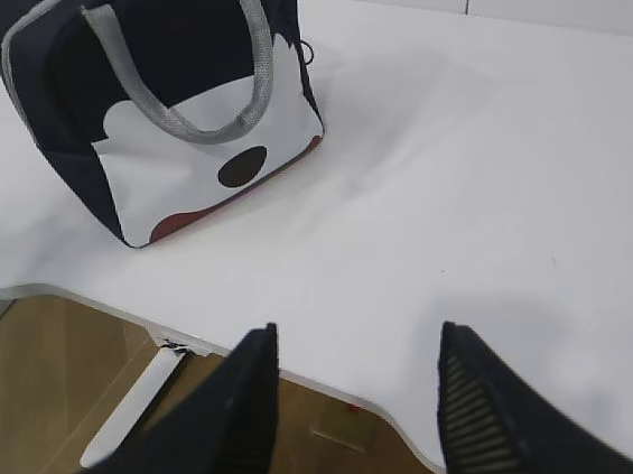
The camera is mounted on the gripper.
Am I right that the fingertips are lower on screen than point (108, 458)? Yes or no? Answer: no
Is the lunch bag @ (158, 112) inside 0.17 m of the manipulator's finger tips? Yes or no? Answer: no
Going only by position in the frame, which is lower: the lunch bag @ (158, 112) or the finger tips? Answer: the finger tips
